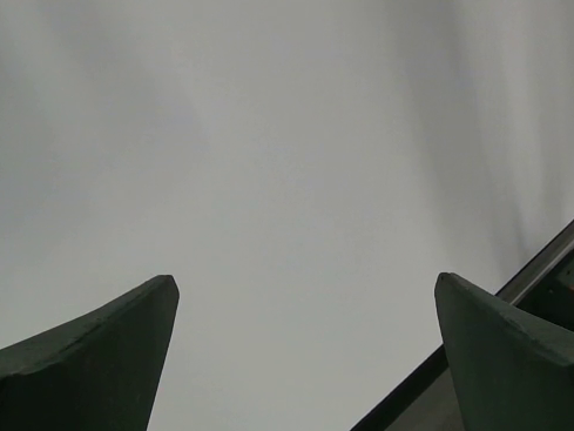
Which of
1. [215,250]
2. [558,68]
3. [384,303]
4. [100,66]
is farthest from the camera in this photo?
[558,68]

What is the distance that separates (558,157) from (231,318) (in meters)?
0.429

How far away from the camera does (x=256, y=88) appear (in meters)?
0.298

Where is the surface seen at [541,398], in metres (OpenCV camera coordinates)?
(0.046, 0.033, 0.079)

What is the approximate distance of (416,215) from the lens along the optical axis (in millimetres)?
408

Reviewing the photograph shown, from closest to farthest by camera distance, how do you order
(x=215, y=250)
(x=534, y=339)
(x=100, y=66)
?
(x=534, y=339) → (x=100, y=66) → (x=215, y=250)

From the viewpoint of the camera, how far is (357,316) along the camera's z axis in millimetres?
396

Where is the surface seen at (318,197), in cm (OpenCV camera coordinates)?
(2.4, -1.3, 34.4)

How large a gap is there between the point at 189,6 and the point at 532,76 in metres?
0.361

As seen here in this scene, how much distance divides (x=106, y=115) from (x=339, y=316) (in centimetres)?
23.8

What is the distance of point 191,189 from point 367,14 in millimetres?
179

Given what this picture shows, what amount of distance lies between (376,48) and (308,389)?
0.916ft

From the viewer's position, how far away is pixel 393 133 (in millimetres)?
370

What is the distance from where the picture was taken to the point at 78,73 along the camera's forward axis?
0.244m

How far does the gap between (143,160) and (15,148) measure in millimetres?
63

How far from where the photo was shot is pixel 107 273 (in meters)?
0.273

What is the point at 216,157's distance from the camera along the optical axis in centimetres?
29.4

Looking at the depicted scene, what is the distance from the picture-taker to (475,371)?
11.1 cm

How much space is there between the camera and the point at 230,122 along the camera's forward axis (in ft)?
0.965

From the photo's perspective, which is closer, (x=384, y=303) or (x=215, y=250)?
(x=215, y=250)

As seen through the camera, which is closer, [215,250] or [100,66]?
[100,66]

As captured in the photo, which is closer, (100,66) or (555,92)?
(100,66)

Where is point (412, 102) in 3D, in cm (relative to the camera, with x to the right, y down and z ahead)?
(10.3, -9.2, 37.4)
